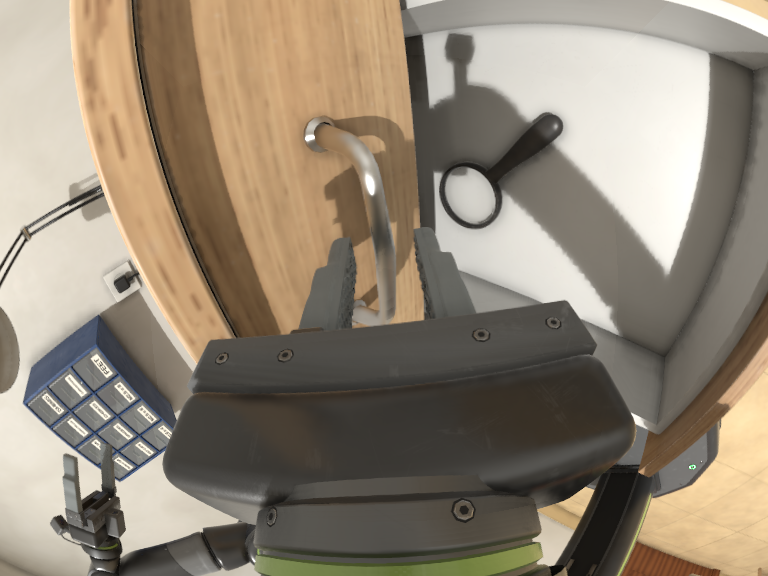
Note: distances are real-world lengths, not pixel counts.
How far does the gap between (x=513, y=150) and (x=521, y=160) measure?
1.3 cm

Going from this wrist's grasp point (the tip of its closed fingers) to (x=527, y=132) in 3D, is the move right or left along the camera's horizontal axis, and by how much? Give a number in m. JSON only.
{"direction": "right", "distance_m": 0.140}

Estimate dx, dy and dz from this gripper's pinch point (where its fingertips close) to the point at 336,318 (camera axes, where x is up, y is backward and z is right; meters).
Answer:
(-0.033, 0.058, -0.017)

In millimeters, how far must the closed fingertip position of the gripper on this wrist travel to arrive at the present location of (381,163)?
67

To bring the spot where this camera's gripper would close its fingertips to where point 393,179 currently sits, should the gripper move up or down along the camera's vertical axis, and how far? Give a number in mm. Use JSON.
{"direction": "up", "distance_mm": 55}

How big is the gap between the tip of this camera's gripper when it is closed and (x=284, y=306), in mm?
69

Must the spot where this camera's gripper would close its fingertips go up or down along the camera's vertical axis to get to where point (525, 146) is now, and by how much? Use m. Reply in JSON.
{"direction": "up", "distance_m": 0.118}

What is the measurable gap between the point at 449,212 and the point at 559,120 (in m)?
0.18

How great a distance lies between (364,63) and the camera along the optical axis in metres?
0.14

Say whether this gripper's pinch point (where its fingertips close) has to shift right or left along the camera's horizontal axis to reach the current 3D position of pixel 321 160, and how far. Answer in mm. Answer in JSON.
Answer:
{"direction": "left", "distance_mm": 35}

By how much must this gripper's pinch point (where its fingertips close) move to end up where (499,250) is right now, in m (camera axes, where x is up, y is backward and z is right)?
(0.026, -0.193, 0.146)

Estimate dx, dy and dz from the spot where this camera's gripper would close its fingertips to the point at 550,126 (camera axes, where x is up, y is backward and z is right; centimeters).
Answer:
(12.8, -5.6, 15.4)

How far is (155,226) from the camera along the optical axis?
3.47 inches

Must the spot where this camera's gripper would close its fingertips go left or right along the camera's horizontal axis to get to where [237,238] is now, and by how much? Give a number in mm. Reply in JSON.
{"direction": "left", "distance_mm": 74}

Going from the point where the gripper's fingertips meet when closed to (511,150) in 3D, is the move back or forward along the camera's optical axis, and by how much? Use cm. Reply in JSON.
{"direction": "forward", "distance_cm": 10.1}

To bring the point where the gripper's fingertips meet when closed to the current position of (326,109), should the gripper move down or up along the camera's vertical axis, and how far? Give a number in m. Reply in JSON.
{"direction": "up", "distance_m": 0.077}

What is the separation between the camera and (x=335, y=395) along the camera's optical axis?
0.203ft

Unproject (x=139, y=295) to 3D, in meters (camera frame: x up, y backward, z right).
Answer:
(-0.020, -0.613, -0.658)

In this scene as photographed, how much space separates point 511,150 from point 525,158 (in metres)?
0.02

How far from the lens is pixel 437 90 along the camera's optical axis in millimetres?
294
